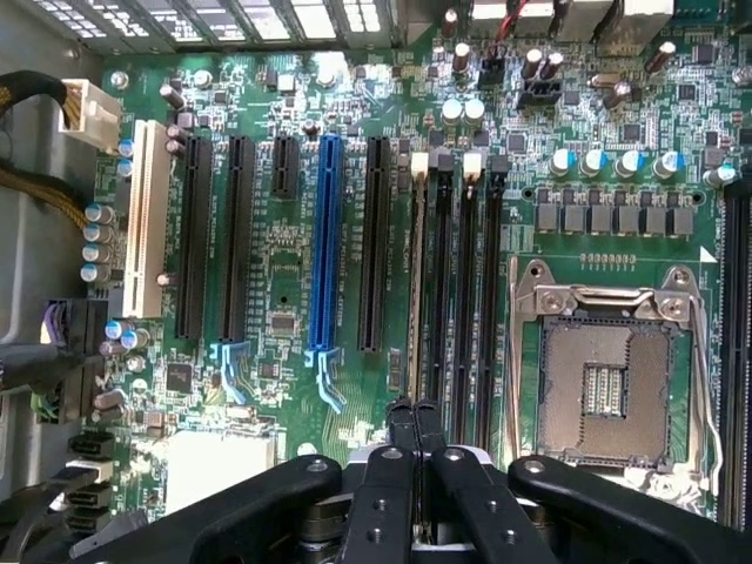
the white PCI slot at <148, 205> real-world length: 8.5cm
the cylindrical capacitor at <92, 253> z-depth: 20.7cm
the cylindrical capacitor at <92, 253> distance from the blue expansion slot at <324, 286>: 10.9cm
